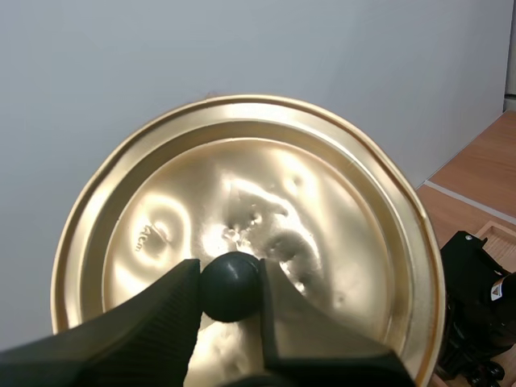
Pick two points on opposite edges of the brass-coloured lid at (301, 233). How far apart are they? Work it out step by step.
Actual size ≈ 15.7 cm
Edge pixels: (77, 200), (439, 254)
Apparent size = sqrt((439 - 77)^2 + (254 - 200)^2) = 366 px
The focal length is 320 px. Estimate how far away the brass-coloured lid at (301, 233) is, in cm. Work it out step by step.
Depth = focal length * actual size / apparent size = 320 * 15.7 / 366 = 13.7 cm
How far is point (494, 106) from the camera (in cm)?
66.3
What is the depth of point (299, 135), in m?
0.142
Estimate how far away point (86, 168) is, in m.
0.306
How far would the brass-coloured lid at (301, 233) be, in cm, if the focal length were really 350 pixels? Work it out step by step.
Depth = focal length * actual size / apparent size = 350 * 15.7 / 366 = 15.0 cm
